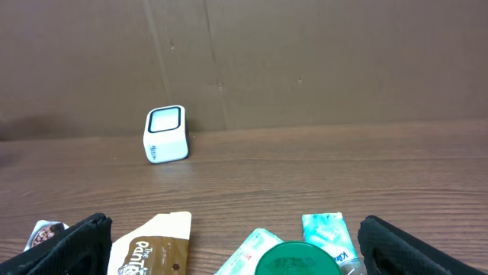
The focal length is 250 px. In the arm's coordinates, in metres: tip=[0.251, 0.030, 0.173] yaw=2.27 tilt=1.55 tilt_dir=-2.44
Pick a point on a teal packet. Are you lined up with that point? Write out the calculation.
Teal packet: at (325, 233)
Where the gripper would land if lowered vertically: below the picture
Error right in the picture ≈ 0.076 m
Error up in the picture ≈ 0.134 m
Picture right, in the arm's axes = (cos(yaw), sin(yaw)) = (cos(2.27), sin(2.27)) = (-0.644, 0.765)
Picture up, in the arm's axes = (-sin(yaw), cos(yaw)) = (-0.765, -0.644)
Move = error right × picture right + error up × picture up = 0.076 × (-0.644, 0.765) + 0.134 × (-0.765, -0.644) = (-0.151, -0.028) m
New position = tip + move = (0.251, 0.030) + (-0.151, -0.028) = (0.100, 0.002) m
Distance to move = √((-0.151)² + (-0.028)²) = 0.154 m
Lined up (within 0.02 m)? 0.154 ≥ 0.02, so no
